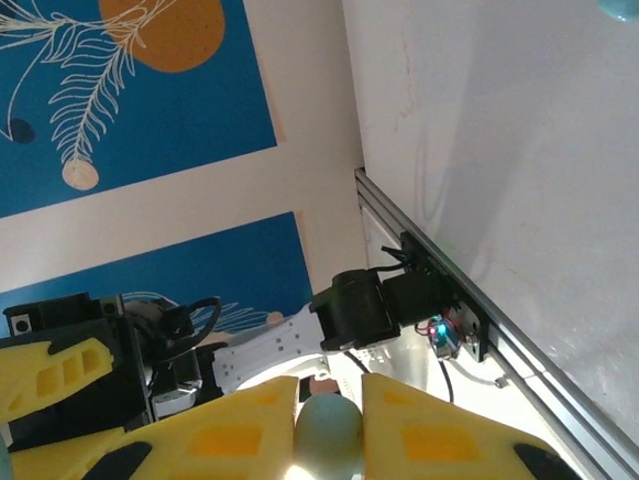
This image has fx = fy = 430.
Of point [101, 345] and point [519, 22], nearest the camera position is point [101, 345].
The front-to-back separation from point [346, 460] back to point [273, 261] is 74.2cm.
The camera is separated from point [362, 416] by 8.1cm.
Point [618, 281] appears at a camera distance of 25.1cm.
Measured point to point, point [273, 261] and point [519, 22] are 61.8cm apart.
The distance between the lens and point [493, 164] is 34.5cm.
